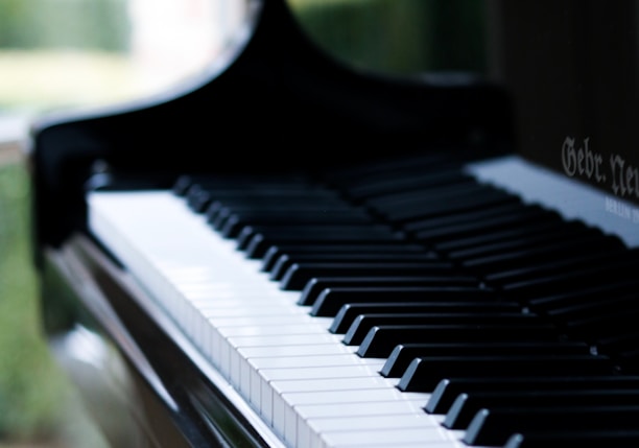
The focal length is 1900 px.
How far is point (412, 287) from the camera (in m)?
0.848
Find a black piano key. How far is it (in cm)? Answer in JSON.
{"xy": [498, 367], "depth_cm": 72.0}
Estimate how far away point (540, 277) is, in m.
0.846
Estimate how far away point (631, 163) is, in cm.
76.0
